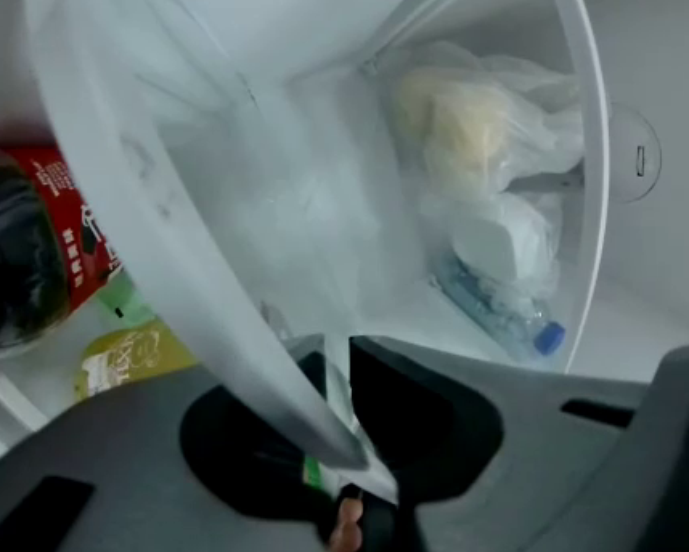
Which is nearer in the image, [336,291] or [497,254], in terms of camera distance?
[497,254]

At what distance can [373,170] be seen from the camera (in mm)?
334

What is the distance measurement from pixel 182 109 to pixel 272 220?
0.609ft

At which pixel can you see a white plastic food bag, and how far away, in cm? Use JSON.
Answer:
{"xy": [476, 138], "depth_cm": 18.4}

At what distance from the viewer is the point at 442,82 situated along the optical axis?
0.180m

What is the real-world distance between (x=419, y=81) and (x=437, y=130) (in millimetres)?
60

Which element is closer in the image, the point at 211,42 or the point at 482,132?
the point at 211,42

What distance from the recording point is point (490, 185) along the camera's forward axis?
0.671 ft

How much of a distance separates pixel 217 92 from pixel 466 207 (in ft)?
0.952

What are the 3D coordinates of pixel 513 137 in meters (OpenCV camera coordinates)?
(0.164, -0.124, 0.180)

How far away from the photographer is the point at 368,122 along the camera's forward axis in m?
0.297

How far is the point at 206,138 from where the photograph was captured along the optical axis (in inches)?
9.93

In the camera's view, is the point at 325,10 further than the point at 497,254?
No

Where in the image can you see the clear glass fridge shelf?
[143,186]

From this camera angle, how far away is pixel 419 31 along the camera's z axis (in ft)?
0.576

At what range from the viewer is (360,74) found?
0.262 meters

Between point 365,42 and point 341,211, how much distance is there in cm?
22.7

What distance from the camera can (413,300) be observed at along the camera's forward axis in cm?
43.9

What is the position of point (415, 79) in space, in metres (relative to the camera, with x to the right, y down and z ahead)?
(0.081, -0.212, 0.207)
